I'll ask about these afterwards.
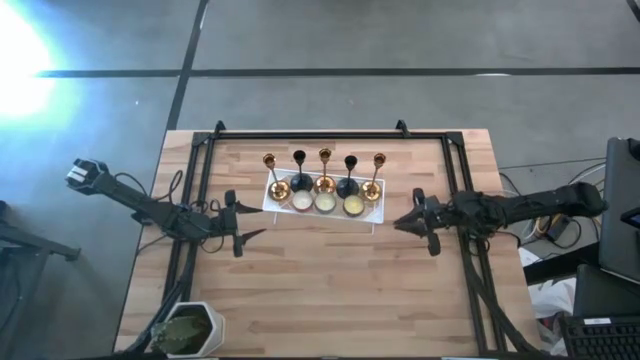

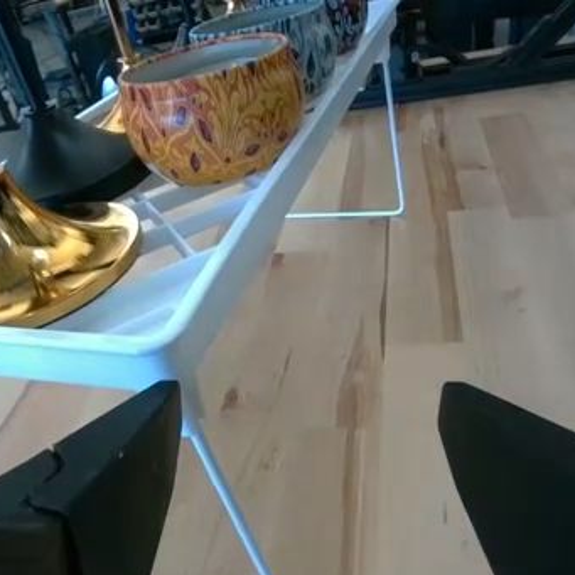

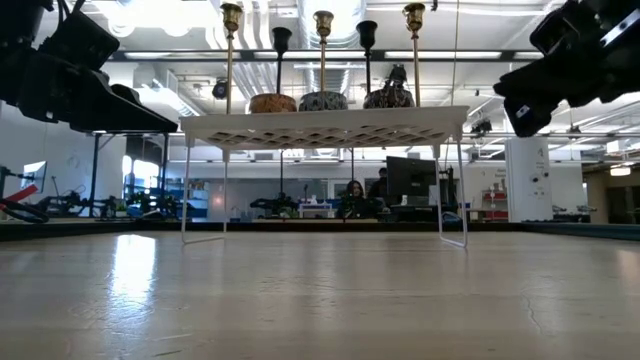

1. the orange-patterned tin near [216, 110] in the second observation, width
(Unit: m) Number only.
0.062
